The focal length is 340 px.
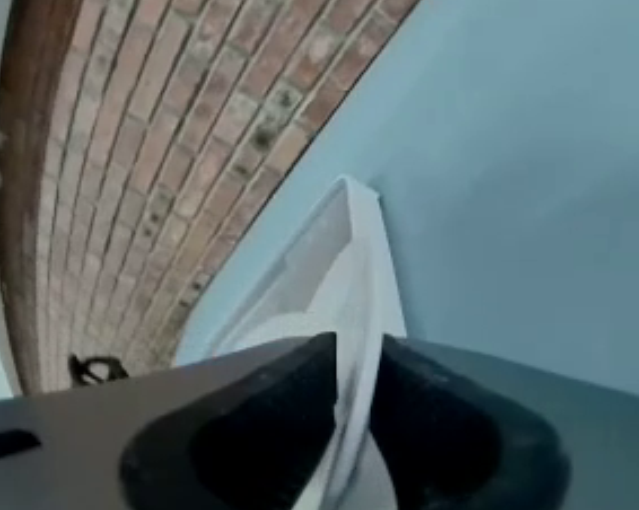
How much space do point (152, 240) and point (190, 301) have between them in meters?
0.236

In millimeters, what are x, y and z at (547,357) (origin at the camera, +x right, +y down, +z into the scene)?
(76, 39, 103)

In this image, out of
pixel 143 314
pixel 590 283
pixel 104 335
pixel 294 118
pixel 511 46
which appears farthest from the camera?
pixel 104 335

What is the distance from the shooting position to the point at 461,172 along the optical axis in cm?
18.5

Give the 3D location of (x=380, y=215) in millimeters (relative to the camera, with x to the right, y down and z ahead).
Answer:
(42, -27, 234)

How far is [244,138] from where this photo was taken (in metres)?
0.640

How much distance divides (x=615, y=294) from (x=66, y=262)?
126.0 cm

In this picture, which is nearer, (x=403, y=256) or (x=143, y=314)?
(x=403, y=256)

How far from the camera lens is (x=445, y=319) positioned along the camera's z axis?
155mm

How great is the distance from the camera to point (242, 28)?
0.491 m

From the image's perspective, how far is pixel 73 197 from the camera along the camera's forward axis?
79.4 centimetres

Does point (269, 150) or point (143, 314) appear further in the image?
point (143, 314)

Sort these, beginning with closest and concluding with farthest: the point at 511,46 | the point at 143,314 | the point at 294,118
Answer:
the point at 511,46, the point at 294,118, the point at 143,314

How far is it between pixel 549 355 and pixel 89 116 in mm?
845

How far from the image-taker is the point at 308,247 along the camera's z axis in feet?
0.954

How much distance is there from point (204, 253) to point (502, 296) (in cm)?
82.9

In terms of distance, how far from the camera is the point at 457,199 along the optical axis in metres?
0.181

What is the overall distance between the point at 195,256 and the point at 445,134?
78.7 cm

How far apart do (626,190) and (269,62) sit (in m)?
0.575

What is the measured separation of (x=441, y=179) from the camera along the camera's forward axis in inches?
7.92

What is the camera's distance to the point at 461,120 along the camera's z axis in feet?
0.673

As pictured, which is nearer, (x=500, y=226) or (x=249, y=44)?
(x=500, y=226)

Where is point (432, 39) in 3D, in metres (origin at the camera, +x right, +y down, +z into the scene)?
(0.126, -0.238, 0.315)
